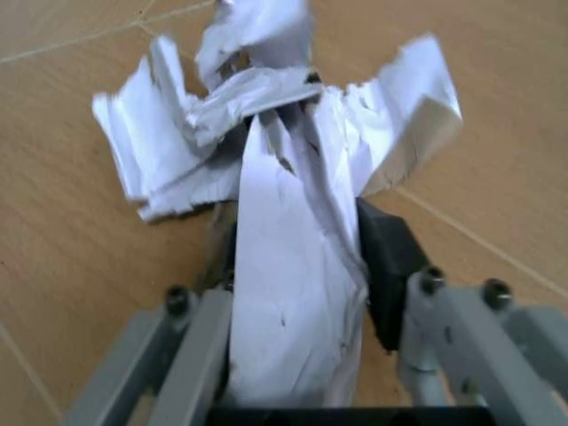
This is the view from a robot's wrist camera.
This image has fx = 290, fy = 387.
(1) How far back from the lens is the surface at <83, 270>?
(1) 0.284 meters (2) 0.131 meters
Solution: (2)
(2) What is the distance between the camera and the surface at <184, 158>?
(1) 0.076 meters (2) 0.148 meters (3) 0.549 meters (4) 0.285 meters
Solution: (2)
(3) Tell me if the surface at <39, 335> is farther away than the surface at <47, 194>.
(1) No (2) Yes
Solution: (1)
(4) From this vantage point, how far off is the surface at <37, 164>?
(1) 0.305 meters (2) 0.152 meters
Solution: (2)
(5) Estimate how far from the lens the surface at <63, 167> is.
(1) 0.271 meters (2) 0.150 meters (3) 0.083 meters
Solution: (2)
(6) camera to the surface at <19, 321> distance pls
(1) 0.244 meters (2) 0.933 meters (3) 0.125 meters (4) 0.477 meters
Solution: (3)
(7) Please estimate how far the surface at <83, 270> lies from the surface at <39, 335>.
(1) 0.014 meters (2) 0.025 meters
Solution: (2)
